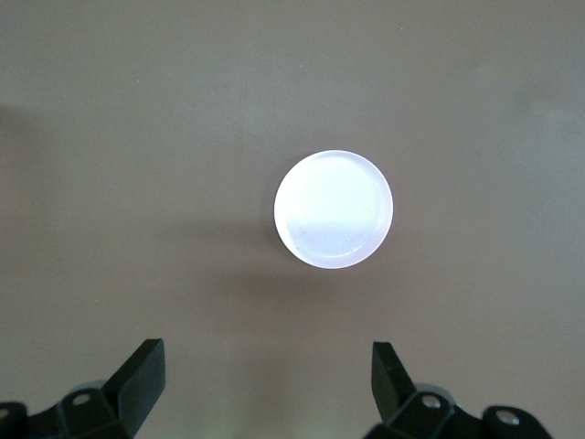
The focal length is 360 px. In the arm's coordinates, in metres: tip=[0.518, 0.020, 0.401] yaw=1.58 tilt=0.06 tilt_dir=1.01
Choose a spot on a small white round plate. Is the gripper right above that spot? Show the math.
Small white round plate: pixel (334, 205)
Where the gripper would land: (272, 221)
Gap right in the image ~ 0.097 m
Gap up in the image ~ 0.024 m
Image right, in the arm's axes = (cos(yaw), sin(yaw)) = (cos(1.58), sin(1.58)) = (-0.009, 1.000)
Image up, in the arm's axes = (-sin(yaw), cos(yaw)) = (-1.000, -0.009)
Move = gap right * image right + gap up * image up = 0.097 * (-0.009, 1.000) + 0.024 * (-1.000, -0.009) = (-0.025, 0.097) m
Target = tip + move = (0.518, 0.020) + (-0.025, 0.097) = (0.493, 0.117) m
Length of the move = sqrt((-0.025)**2 + 0.097**2) = 0.100 m
Lined up (within 0.02 m)? 0.100 >= 0.02, so no
